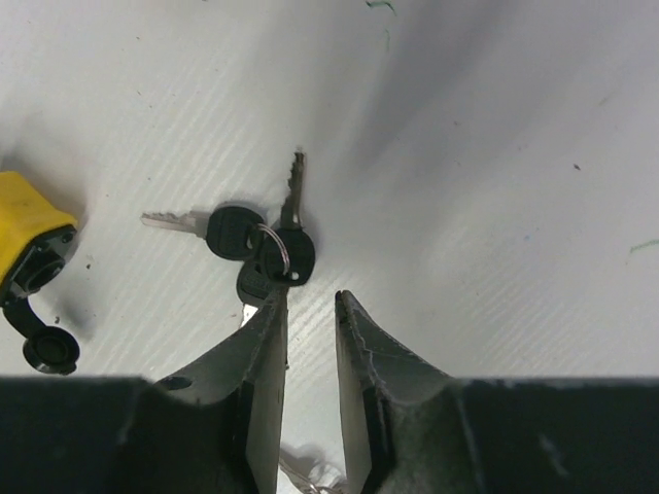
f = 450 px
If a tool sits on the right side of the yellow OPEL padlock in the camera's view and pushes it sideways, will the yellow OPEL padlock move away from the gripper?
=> Yes
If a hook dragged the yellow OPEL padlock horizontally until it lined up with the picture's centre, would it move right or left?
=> Right
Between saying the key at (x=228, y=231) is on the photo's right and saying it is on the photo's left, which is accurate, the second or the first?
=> The second
